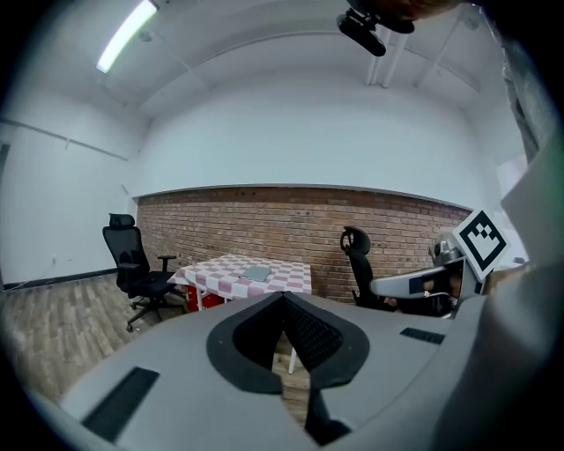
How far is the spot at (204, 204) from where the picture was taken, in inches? approximately 55.2 in
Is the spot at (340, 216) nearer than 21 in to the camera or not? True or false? false
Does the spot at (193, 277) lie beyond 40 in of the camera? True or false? false
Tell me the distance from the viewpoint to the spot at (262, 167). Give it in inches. approximately 44.1 in
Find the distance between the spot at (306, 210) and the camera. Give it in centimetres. approximately 117.3 cm
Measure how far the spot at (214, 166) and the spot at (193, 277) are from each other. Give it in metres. approximately 1.088 m
